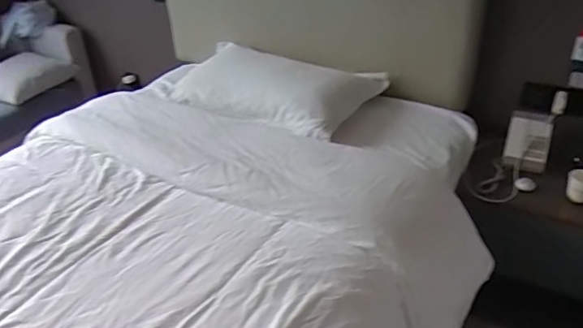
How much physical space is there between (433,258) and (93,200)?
90.0 cm

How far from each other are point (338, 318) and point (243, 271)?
23.9 centimetres

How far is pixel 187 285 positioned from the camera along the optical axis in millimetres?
1070

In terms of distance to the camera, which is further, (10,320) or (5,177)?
(5,177)

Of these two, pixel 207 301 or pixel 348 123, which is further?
pixel 348 123

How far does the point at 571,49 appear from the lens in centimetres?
160.7

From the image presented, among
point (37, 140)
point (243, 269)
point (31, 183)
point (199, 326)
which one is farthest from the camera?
point (37, 140)

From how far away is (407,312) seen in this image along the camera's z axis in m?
1.107

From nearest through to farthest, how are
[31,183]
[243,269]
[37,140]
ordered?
[243,269] → [31,183] → [37,140]

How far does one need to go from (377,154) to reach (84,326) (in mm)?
908

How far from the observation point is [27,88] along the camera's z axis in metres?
2.198

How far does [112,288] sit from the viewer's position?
1.066 meters

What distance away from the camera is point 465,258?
1.301 meters

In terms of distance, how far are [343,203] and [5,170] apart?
103.5 centimetres

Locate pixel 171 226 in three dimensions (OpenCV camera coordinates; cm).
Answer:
(-30.2, 15.9, 123.0)

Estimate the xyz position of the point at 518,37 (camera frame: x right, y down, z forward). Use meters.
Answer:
(0.771, -0.429, 1.659)

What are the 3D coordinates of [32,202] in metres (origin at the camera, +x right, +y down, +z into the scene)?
(-0.689, 0.102, 1.297)

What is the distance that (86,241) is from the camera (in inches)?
47.08

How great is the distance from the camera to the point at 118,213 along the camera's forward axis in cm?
129.5

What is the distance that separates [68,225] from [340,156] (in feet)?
2.475

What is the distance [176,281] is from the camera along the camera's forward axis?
3.548ft

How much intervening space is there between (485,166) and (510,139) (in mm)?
140
